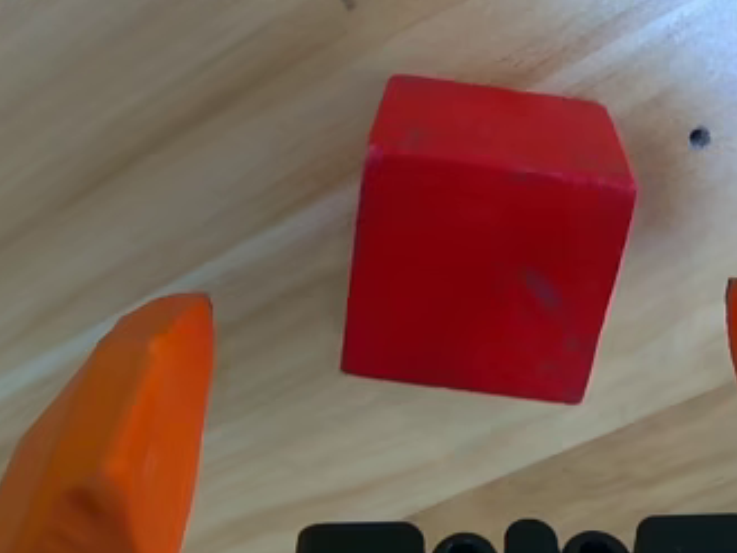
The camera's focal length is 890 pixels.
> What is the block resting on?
A wooden surface
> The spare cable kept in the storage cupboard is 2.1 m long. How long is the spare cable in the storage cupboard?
The spare cable is 2.1 m long.
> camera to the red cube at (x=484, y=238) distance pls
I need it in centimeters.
12.9 cm
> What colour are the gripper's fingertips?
Orange
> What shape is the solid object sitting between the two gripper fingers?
Cube
